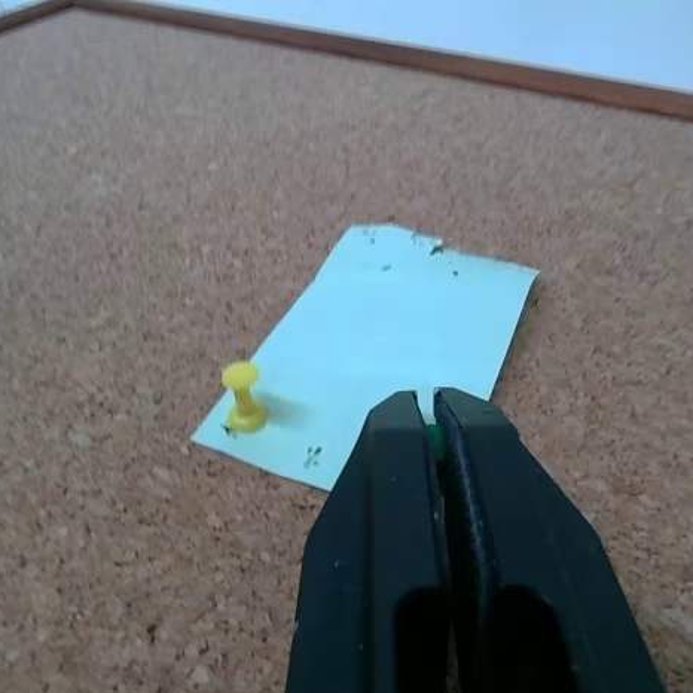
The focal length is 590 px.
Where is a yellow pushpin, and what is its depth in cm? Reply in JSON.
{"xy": [247, 417], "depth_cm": 11.5}
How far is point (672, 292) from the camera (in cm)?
13.9
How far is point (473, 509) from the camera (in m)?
0.07
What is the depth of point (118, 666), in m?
0.09
